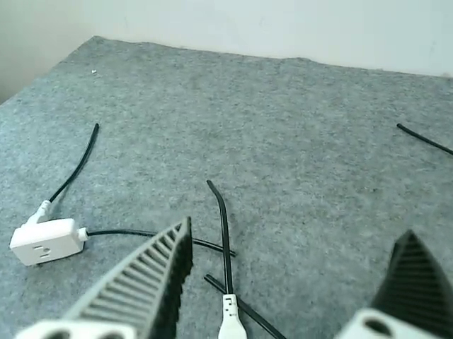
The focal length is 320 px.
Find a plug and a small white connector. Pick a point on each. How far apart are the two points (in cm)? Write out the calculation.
Plug: pixel (51, 240), depth ≈ 26.3 cm
Small white connector: pixel (231, 328), depth ≈ 21.9 cm
Offset in the image plane ≈ 15.5 cm
Depth offset = 26.3 − 21.9 = 4.4 cm
Distance = √(offset in the image plane² + depth offset²) = √(15.5² + 4.4²) = 16.1 cm
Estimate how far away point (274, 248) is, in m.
0.266
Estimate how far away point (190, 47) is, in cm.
52.0
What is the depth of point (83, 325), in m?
0.072
